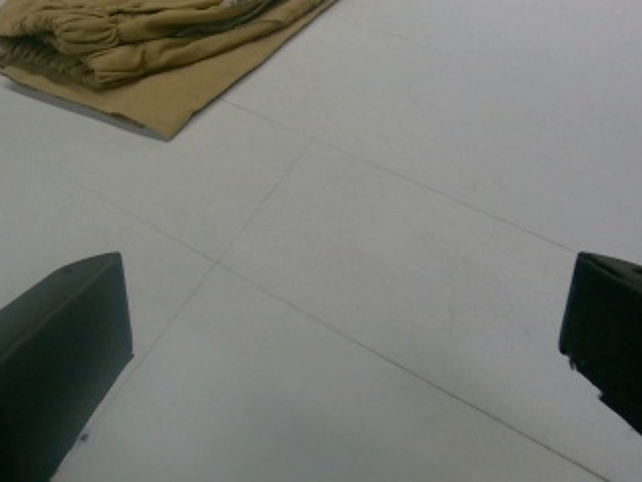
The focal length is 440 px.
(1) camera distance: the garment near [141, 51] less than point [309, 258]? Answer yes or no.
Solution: no
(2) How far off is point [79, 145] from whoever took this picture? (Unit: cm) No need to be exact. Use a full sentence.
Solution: Point [79, 145] appears at a camera distance of 25 centimeters.
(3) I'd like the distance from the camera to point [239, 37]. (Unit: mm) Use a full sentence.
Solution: The distance from the camera to point [239, 37] is 279 millimeters.
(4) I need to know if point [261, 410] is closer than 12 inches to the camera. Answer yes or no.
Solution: yes
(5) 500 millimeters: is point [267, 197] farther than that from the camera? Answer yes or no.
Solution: no
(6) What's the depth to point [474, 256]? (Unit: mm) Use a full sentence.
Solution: The camera sees point [474, 256] at a depth of 215 millimeters.
